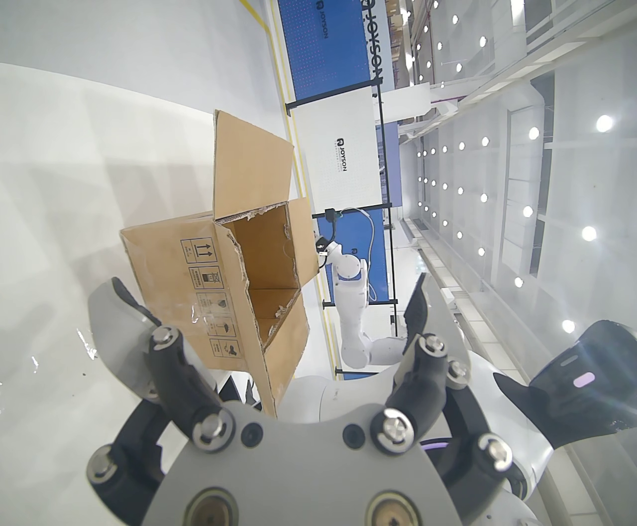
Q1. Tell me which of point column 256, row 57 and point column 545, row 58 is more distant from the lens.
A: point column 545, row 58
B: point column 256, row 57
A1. A: point column 545, row 58

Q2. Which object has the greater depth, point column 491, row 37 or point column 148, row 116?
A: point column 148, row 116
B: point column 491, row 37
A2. B: point column 491, row 37

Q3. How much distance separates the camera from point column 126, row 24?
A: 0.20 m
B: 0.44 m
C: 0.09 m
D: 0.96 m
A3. D: 0.96 m

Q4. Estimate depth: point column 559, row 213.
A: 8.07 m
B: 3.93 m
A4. B: 3.93 m

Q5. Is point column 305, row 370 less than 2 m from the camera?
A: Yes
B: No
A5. B: No

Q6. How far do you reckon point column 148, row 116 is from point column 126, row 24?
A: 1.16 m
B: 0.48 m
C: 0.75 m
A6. A: 1.16 m

